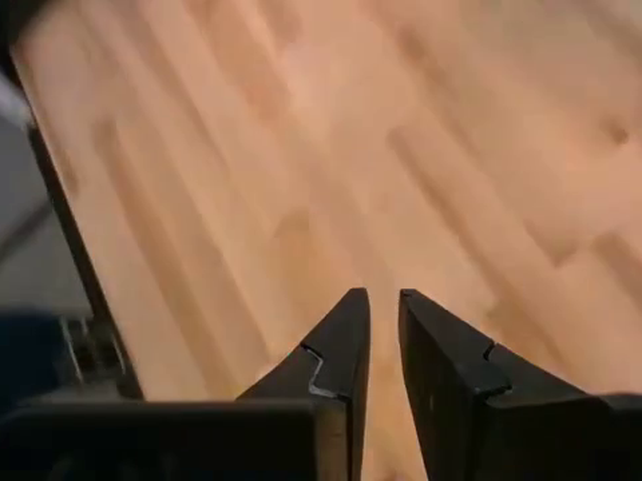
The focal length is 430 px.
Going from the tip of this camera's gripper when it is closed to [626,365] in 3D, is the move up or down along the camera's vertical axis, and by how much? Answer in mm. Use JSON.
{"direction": "down", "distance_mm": 60}

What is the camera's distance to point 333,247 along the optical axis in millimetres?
350

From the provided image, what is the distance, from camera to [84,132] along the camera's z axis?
1.607 feet

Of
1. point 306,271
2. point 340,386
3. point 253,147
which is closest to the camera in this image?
point 340,386

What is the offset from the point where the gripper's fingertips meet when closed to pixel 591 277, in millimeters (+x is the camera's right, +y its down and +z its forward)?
(159, 6, 163)

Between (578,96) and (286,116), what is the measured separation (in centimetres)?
22.8

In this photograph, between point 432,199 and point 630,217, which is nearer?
point 630,217

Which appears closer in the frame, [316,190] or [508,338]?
[508,338]

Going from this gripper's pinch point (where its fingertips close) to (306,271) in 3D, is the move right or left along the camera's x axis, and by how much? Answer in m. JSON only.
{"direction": "left", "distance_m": 0.029}

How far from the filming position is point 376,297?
13.05 inches

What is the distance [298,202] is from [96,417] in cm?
33.6

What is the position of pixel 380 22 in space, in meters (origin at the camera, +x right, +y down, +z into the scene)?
(0.049, -0.180, 0.354)

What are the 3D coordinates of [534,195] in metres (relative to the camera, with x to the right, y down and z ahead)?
(0.148, -0.031, 0.291)

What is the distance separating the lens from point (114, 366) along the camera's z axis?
1.370ft

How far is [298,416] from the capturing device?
3.5 cm

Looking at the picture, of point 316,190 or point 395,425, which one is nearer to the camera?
point 395,425

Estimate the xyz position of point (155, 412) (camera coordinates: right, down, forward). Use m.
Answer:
(-0.013, 0.014, 0.036)

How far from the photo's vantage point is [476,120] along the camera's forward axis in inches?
12.32

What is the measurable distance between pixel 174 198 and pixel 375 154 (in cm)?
20.1

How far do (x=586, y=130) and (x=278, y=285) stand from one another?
0.26m

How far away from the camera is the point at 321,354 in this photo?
71mm

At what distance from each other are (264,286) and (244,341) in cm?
5.0

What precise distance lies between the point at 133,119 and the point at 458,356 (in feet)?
1.54

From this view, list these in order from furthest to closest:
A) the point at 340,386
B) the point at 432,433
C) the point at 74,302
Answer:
the point at 74,302, the point at 432,433, the point at 340,386

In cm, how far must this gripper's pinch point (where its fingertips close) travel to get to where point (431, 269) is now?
21.7

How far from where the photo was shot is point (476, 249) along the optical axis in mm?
304

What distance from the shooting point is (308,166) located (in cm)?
36.8
